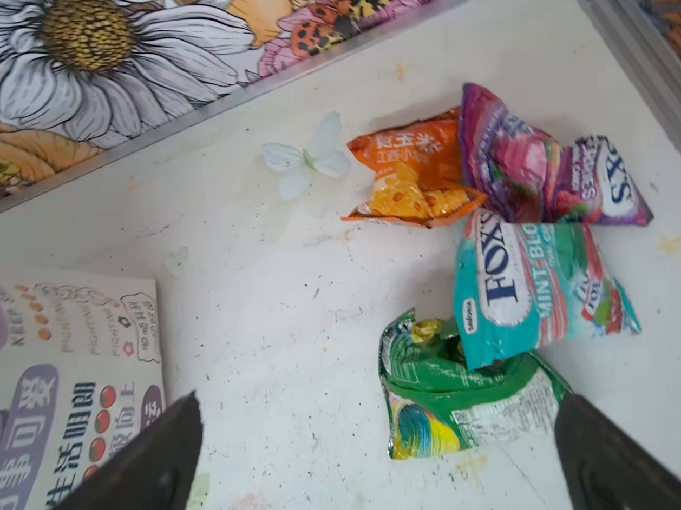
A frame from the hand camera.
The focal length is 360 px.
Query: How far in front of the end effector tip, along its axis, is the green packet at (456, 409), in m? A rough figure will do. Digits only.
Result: 0.10
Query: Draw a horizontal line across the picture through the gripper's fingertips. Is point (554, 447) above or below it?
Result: below
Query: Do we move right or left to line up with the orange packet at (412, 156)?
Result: right
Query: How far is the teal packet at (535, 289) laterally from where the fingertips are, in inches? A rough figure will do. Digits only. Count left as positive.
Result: -4
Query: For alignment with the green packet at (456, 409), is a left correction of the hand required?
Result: no
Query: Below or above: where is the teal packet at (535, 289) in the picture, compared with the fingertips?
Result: above
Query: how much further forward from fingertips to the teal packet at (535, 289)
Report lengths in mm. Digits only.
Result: 126
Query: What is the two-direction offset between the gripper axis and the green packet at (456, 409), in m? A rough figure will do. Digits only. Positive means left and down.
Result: (-0.05, 0.14)
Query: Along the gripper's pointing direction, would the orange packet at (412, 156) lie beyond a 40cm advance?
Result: no
